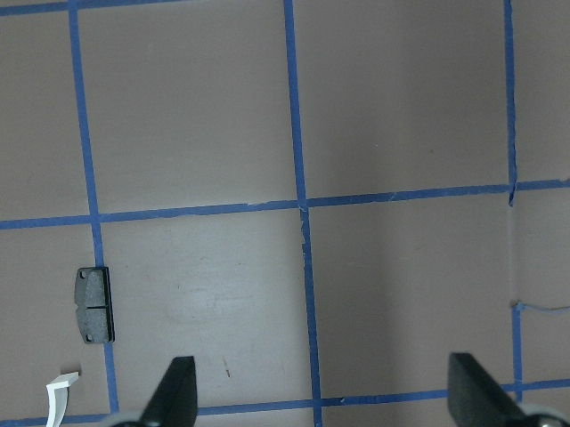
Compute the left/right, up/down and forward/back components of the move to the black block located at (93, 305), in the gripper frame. Left 9.3 in, down 3.2 in, forward 11.9 in.
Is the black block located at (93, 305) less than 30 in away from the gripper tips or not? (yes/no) Yes.
